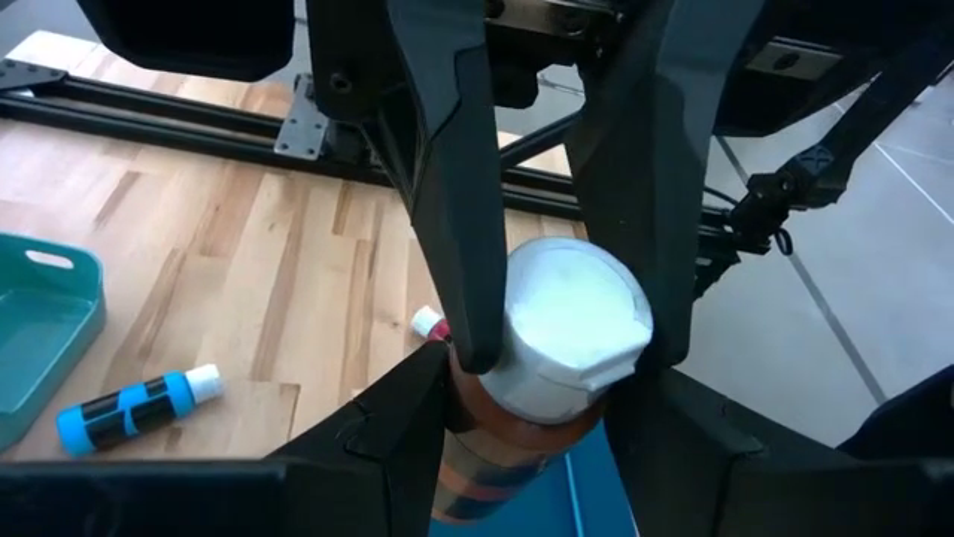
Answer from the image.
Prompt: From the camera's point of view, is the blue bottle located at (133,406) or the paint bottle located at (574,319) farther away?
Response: The blue bottle.

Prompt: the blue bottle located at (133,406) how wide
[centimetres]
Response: About 3.6 cm.

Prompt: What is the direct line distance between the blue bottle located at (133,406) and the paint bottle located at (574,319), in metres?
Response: About 0.381 m.

